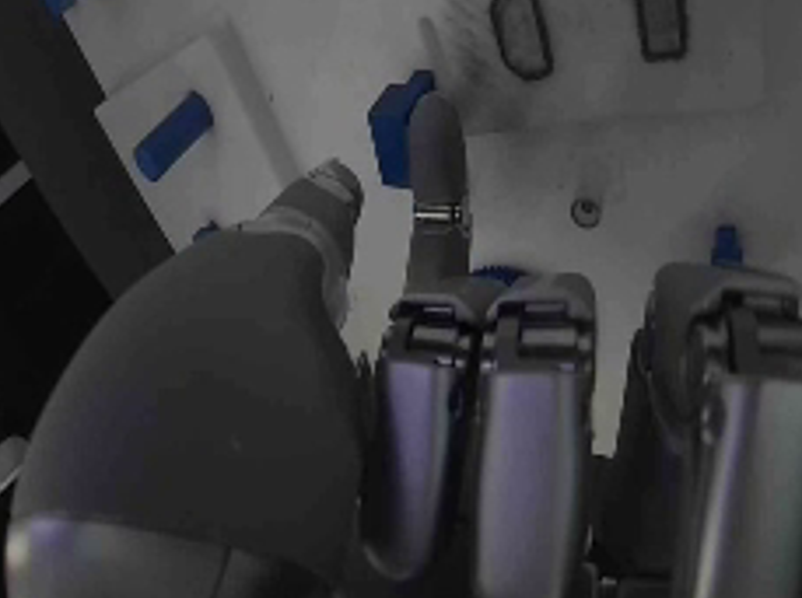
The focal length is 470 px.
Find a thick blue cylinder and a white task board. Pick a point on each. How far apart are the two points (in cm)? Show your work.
Thick blue cylinder: pixel (190, 117), depth ≈ 20.8 cm
White task board: pixel (243, 162), depth ≈ 22.5 cm
Gap across the image ≈ 2.6 cm
Depth gap = 22.5 - 20.8 = 1.7 cm
Straight-line distance = √(gap across the image² + depth gap²) = √(2.6² + 1.7²) = 3.1 cm
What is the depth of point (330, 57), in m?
0.177
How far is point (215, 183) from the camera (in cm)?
24.9
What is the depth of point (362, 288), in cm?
25.6
